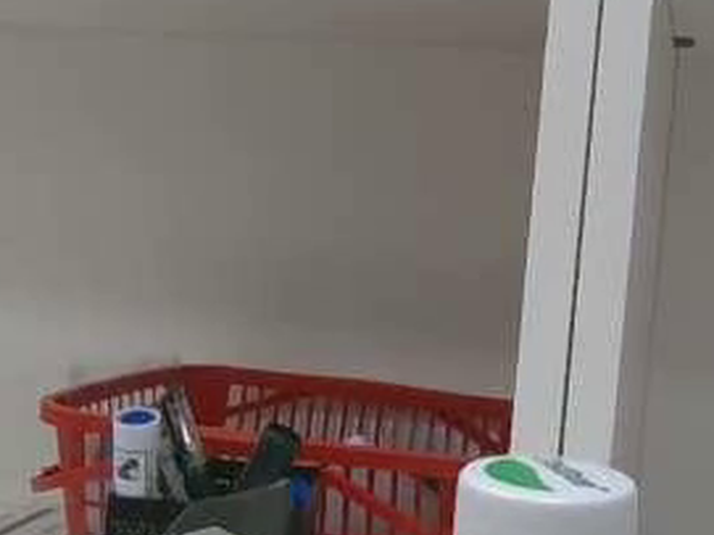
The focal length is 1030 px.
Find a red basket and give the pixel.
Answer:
(293, 451)

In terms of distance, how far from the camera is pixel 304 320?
666 mm

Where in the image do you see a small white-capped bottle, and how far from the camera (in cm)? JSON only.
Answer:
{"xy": [546, 520], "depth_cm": 17.0}

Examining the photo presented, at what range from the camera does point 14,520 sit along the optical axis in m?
0.639

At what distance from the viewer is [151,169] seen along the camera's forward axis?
696 mm

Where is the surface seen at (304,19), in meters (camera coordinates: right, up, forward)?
(-0.028, 0.140, 0.592)

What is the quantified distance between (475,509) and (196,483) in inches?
11.51

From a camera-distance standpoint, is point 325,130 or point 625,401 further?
point 325,130

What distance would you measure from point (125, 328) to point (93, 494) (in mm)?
209

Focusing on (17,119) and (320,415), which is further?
(17,119)

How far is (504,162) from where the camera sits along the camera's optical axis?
62.2 cm

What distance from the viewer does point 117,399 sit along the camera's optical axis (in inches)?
23.57

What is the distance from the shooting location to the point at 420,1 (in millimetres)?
510

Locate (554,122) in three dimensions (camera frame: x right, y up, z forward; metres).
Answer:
(0.073, 0.054, 0.376)

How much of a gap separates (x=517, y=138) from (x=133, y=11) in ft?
0.778

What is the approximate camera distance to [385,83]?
64.4cm

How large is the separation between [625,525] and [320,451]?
0.969ft

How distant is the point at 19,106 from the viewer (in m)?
0.727

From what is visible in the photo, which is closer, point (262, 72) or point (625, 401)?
point (625, 401)
